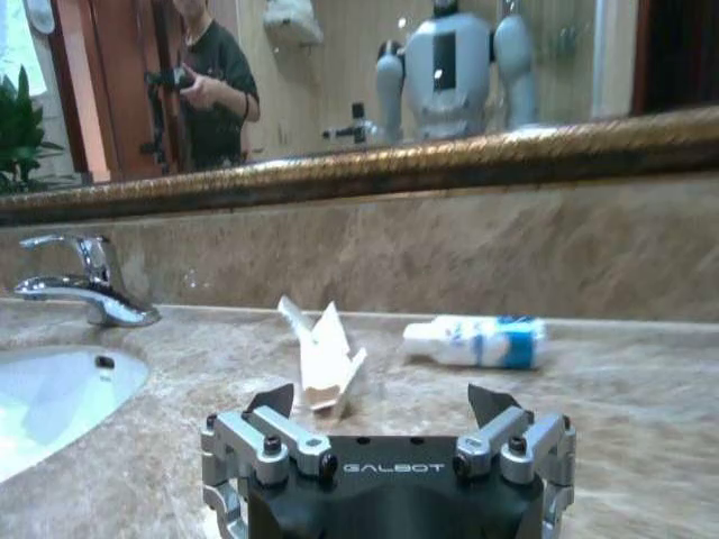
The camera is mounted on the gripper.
(1) How long is the white-and-blue tube?
Solution: approximately 14.0 centimeters
(2) The white-and-blue tube is how far from the camera?
Solution: approximately 37.1 centimeters
(3) How far would I have to move to get from the crumpled white packet to the white-and-blue tube in a straight line?
Solution: approximately 15.6 centimeters
(4) What's the range from the camera to the crumpled white packet?
Solution: approximately 36.8 centimeters
